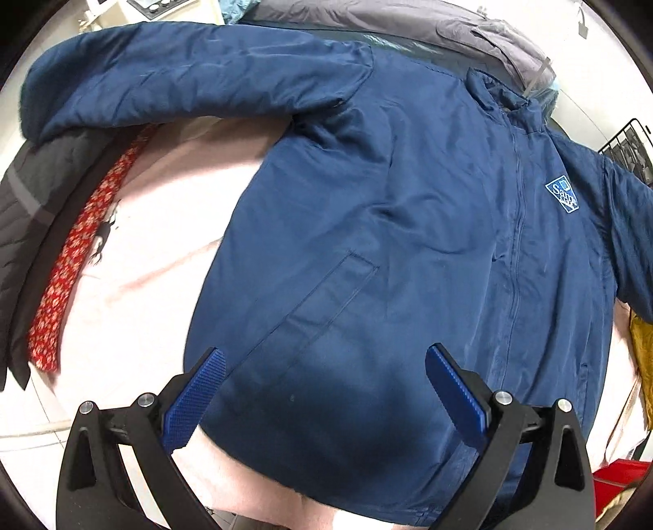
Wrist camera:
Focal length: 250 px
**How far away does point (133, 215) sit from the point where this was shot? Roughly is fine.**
24 cm

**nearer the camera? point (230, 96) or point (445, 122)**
point (230, 96)

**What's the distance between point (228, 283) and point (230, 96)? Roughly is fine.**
19 cm

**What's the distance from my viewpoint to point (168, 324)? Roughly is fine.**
20 cm

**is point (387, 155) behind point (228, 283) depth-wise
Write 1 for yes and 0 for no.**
1

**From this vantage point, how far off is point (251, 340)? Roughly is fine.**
17 cm

